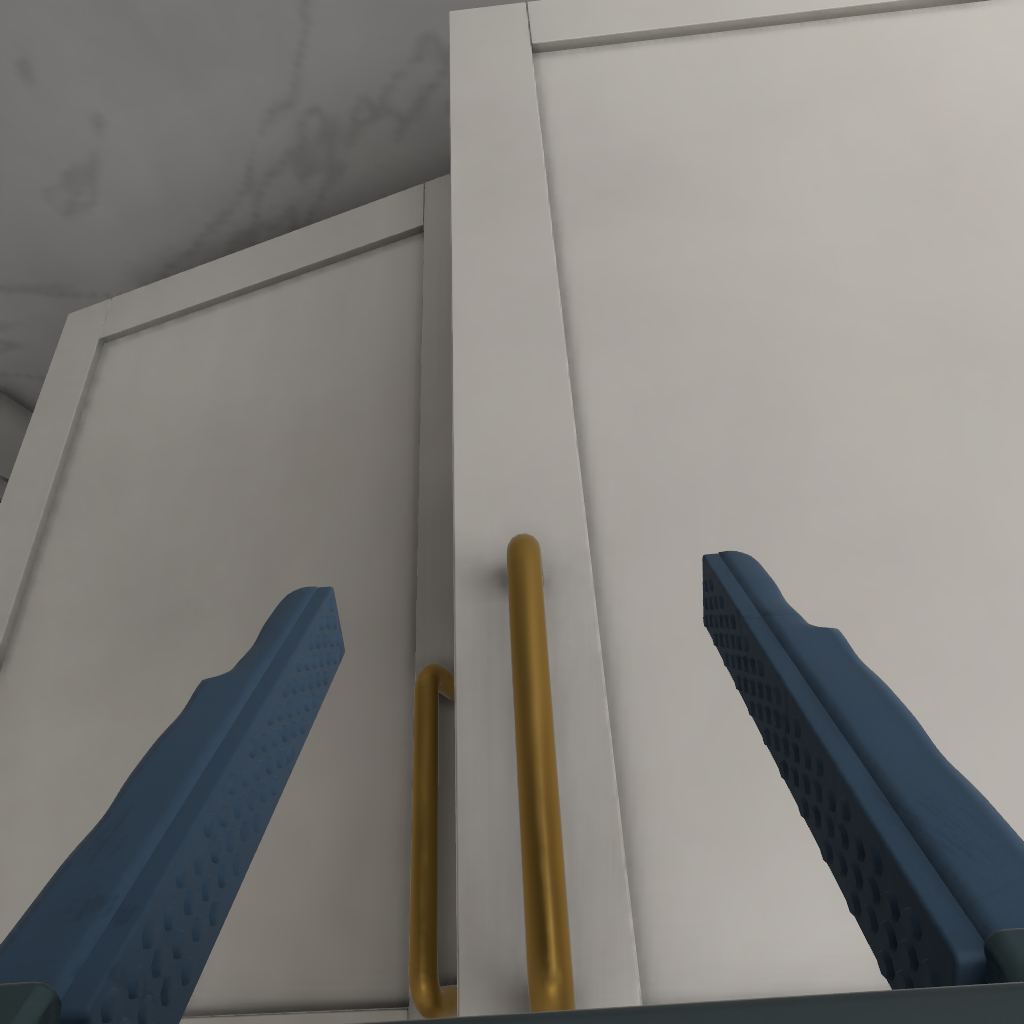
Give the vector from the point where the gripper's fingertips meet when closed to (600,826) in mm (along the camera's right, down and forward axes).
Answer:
(27, 83, 78)

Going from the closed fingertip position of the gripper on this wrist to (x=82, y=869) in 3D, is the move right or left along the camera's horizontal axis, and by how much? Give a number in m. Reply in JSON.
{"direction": "left", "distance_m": 0.052}

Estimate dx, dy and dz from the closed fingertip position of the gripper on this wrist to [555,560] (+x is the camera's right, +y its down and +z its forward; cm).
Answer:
(1.6, -0.1, 13.0)

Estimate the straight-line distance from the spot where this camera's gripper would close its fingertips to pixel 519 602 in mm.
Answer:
77

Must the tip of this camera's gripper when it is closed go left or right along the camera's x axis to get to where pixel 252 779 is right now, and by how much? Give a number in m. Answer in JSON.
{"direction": "left", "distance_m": 0.041}

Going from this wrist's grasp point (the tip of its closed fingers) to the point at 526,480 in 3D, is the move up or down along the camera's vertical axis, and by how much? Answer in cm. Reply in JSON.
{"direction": "up", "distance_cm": 3.4}

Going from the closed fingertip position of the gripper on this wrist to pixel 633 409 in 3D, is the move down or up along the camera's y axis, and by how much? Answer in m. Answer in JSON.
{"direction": "up", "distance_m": 0.067}

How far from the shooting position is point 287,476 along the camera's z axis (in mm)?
535

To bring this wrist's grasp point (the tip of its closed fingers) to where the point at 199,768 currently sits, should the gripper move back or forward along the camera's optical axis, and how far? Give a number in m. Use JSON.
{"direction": "back", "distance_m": 0.062}

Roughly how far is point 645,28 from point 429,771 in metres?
0.478

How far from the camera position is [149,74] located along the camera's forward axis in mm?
651

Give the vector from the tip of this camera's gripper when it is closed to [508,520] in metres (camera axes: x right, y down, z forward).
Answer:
(-0.003, -0.017, 0.141)

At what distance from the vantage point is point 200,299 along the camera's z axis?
0.673 metres

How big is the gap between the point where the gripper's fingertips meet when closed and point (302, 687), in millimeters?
51

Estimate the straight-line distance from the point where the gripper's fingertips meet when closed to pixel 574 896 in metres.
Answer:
0.123

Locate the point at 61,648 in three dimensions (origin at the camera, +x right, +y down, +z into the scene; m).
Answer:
(-0.320, 0.097, 0.531)

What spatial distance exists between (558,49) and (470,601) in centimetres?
40.5

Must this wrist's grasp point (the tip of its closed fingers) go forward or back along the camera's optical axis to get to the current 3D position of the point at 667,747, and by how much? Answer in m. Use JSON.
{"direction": "forward", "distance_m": 0.096}

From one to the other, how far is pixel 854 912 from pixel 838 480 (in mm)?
249

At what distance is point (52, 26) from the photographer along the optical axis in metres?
0.615
